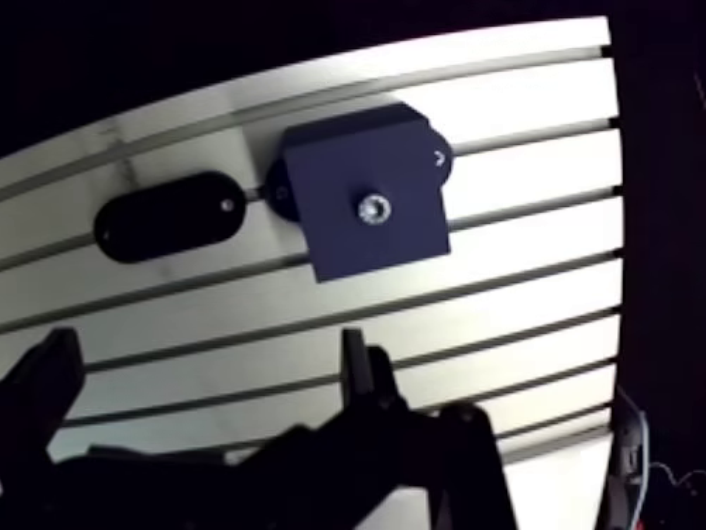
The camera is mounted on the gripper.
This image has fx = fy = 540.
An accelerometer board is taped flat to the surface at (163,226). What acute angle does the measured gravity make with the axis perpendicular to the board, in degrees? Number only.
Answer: 5
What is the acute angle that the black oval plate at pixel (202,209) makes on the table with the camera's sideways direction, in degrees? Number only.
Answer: 11
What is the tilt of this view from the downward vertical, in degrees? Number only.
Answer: 24
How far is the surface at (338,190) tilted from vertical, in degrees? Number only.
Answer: 89
